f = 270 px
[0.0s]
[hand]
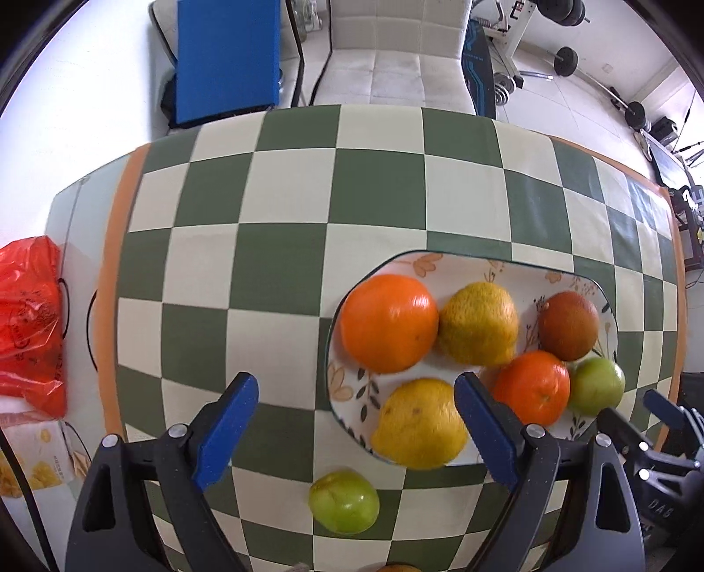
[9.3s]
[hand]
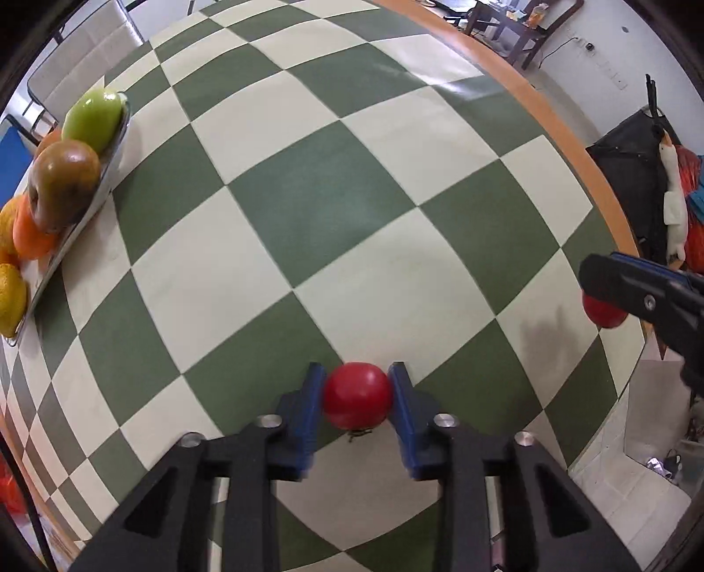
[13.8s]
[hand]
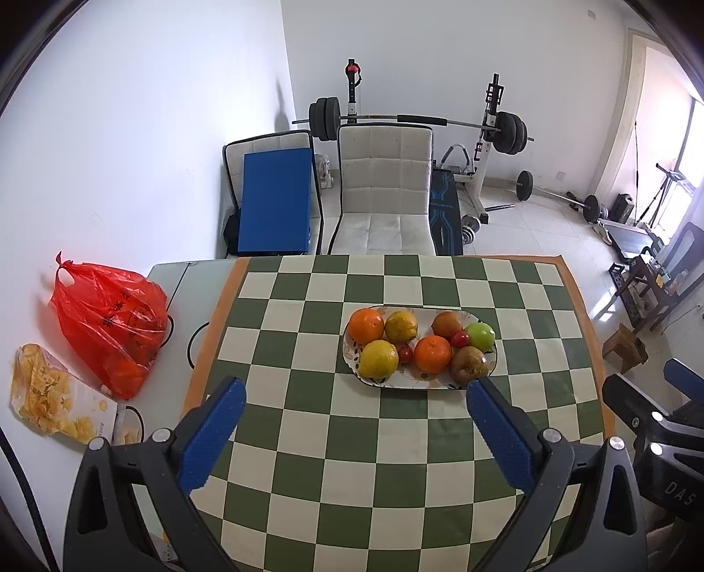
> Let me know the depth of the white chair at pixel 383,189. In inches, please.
43.2 inches
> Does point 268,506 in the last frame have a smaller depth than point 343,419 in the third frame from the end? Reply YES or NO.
NO
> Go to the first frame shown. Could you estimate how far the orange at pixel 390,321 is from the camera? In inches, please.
5.6 inches
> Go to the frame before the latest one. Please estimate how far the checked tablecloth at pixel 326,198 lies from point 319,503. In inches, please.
6.6 inches
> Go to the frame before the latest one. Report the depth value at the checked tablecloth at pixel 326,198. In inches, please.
5.2 inches
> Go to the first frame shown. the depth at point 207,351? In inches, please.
8.2 inches
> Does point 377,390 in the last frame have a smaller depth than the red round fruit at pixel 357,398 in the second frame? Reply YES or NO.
NO
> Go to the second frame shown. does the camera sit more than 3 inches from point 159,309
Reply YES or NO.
YES
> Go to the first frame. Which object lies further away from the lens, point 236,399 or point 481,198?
point 481,198
